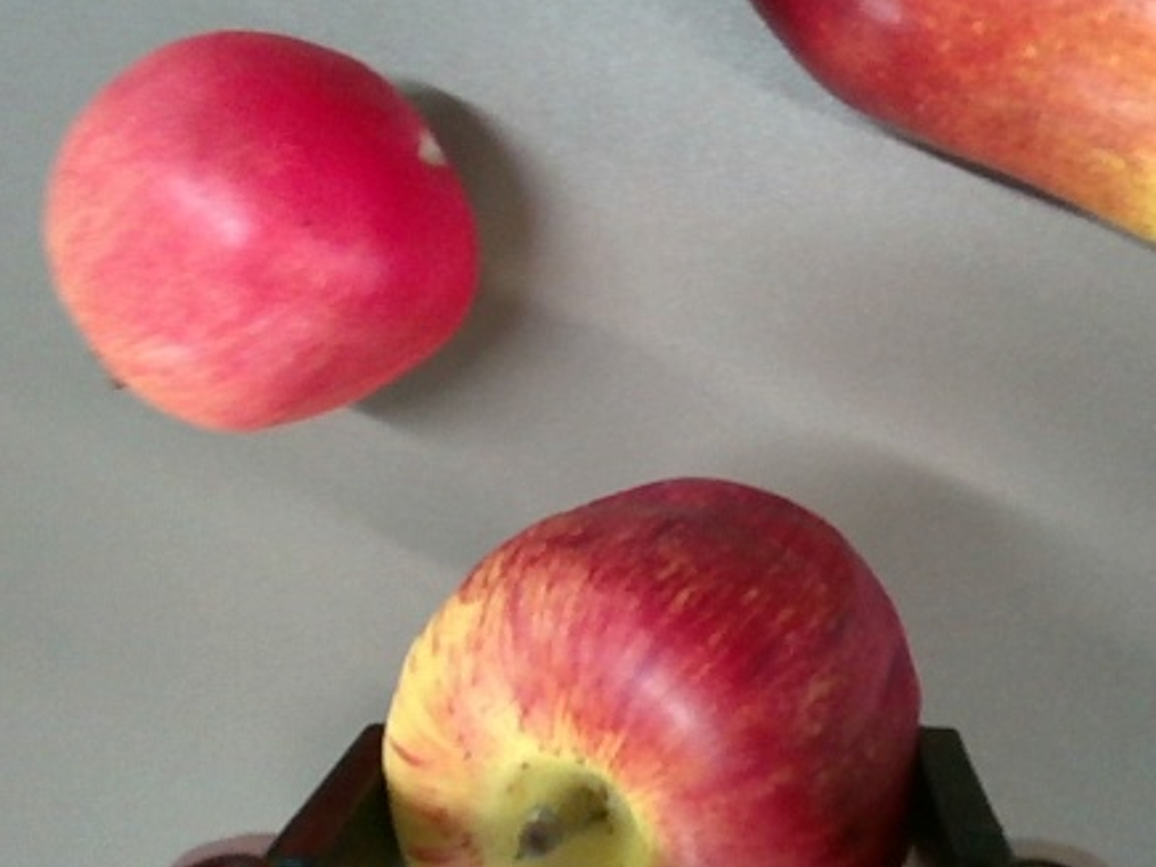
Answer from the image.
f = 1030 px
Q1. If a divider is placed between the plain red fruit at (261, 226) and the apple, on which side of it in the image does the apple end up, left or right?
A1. right

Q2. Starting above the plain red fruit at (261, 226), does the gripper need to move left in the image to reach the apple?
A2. no

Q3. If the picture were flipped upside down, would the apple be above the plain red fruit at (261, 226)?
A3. yes

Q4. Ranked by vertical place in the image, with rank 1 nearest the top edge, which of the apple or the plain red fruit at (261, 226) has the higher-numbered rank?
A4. the apple

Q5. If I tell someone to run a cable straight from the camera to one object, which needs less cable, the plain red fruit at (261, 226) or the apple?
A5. the apple

